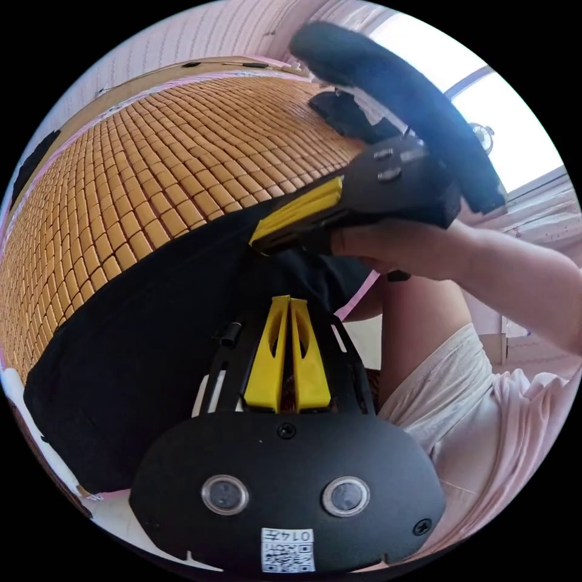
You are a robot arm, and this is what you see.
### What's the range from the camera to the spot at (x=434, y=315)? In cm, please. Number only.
24.9

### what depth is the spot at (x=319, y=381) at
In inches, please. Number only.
2.7

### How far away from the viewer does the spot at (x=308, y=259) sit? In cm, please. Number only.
21.3

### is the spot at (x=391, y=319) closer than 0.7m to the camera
yes

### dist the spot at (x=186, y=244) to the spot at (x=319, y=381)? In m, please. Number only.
0.200

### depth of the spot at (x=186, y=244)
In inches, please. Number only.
6.9

